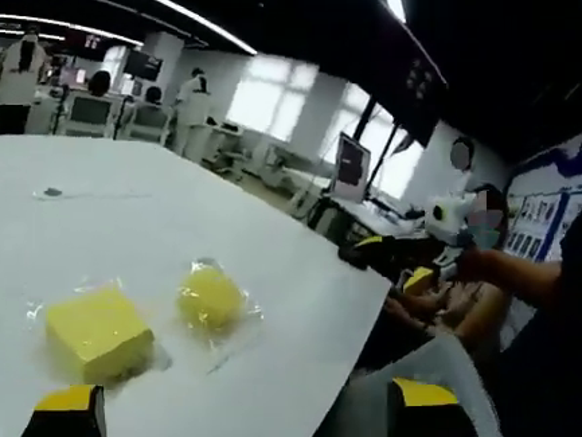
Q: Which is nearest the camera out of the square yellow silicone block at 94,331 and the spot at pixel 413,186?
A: The square yellow silicone block at 94,331
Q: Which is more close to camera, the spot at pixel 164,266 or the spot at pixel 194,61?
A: The spot at pixel 164,266
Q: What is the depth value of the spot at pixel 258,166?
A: 523.2cm
